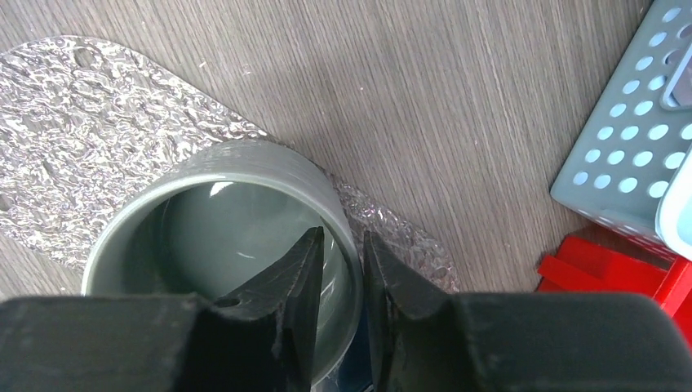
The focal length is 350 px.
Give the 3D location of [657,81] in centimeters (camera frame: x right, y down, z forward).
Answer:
(16.4, -6.1, 18.5)

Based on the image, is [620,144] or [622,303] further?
[620,144]

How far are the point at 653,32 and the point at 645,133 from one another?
7.3 centimetres

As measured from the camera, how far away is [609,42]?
21.9 centimetres

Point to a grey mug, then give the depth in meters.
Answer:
[220,212], 0.187 meters

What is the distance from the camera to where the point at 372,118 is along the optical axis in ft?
0.67

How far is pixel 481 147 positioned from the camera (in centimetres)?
21.7

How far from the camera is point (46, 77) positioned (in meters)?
0.17

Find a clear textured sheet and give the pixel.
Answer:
[74,122]

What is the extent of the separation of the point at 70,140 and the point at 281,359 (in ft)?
0.58

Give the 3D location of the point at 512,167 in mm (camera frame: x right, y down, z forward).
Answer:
(104, -19, 224)

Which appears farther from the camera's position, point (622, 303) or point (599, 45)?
point (599, 45)

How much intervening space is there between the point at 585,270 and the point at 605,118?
0.300ft

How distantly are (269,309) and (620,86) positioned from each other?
24.1 centimetres

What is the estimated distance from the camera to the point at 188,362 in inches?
1.48

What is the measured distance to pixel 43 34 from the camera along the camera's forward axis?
0.553 feet

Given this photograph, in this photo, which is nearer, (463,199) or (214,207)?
(214,207)

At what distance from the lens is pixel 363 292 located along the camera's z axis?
5.23 inches

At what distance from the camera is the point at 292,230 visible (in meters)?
0.20
